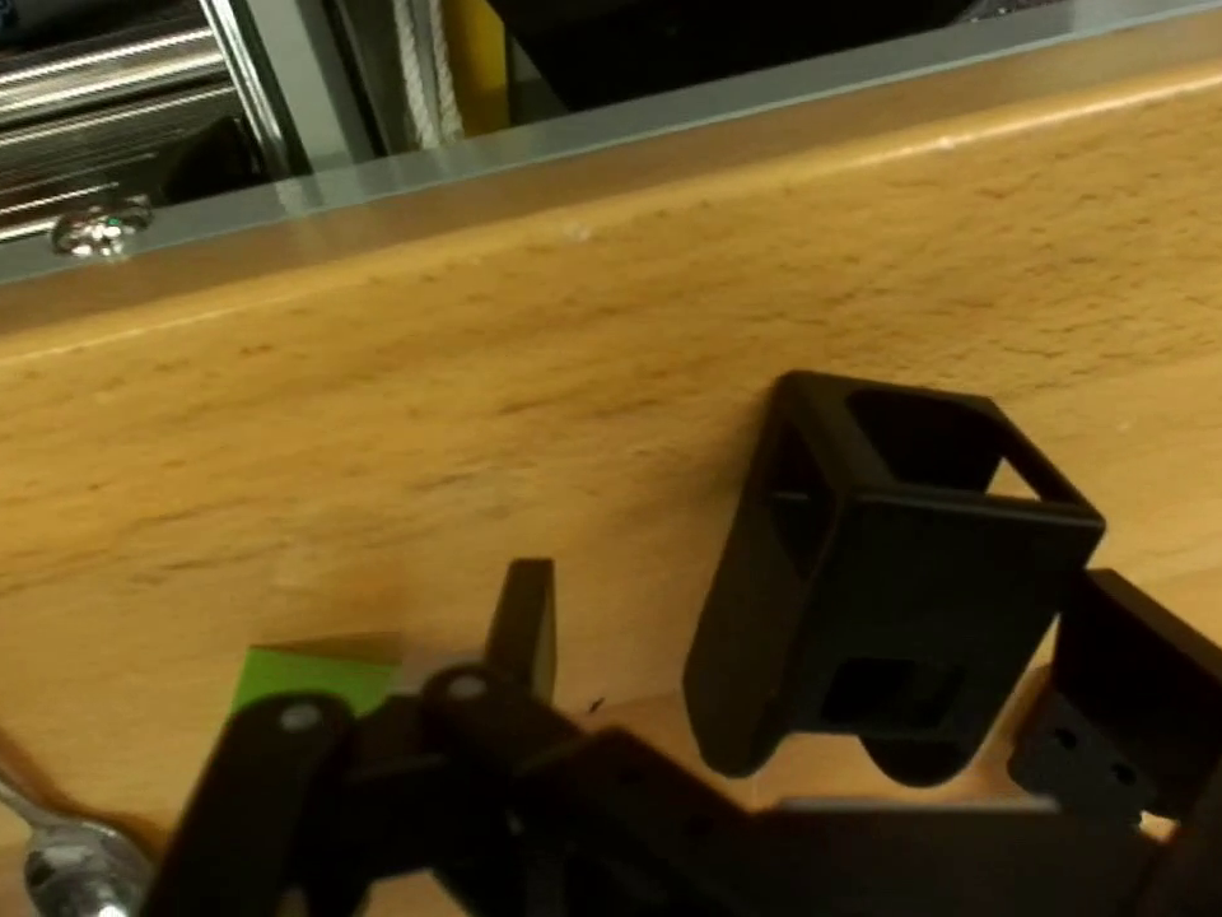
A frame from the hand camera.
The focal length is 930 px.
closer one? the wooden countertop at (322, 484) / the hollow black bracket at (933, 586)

hollow black bracket

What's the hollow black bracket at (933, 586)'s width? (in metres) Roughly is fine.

0.06

